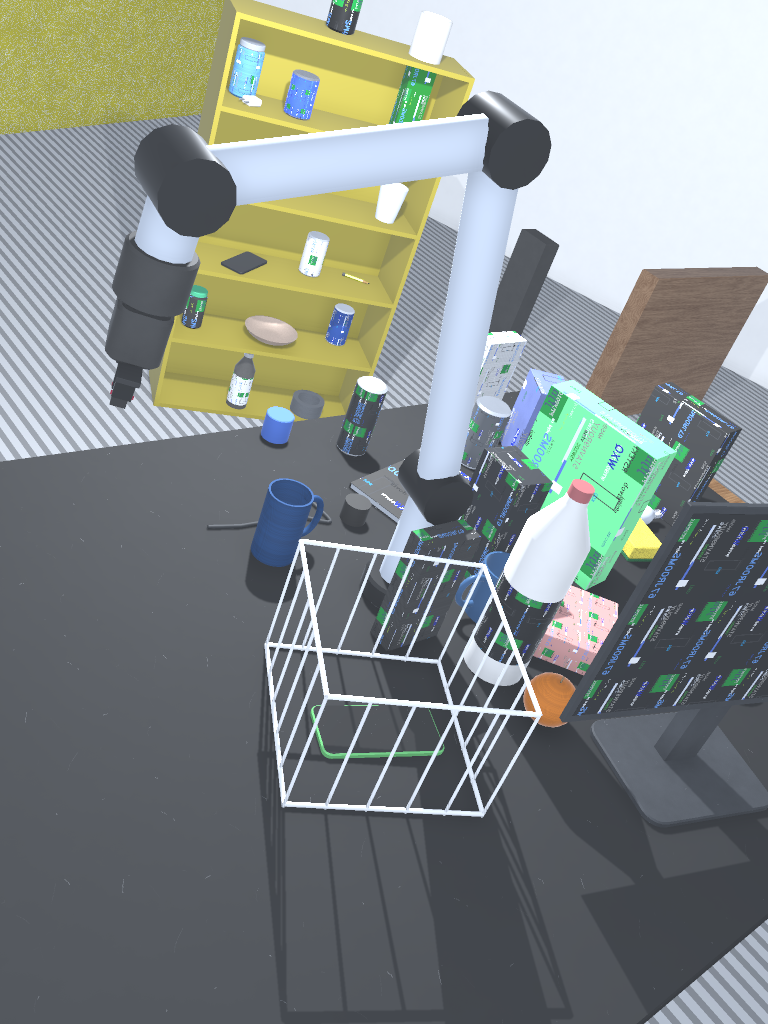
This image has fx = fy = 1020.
range offset the can at (484,428) behind the point at (438,665) (feet) ... 1.3
closest between the cylinder at (355,510) and the phone at (375,731) ... phone
Euclidean the can at (484,428)–the phone at (375,731) (feet) ... 2.3
the point at (755,603) camera depth (feet) ... 3.8
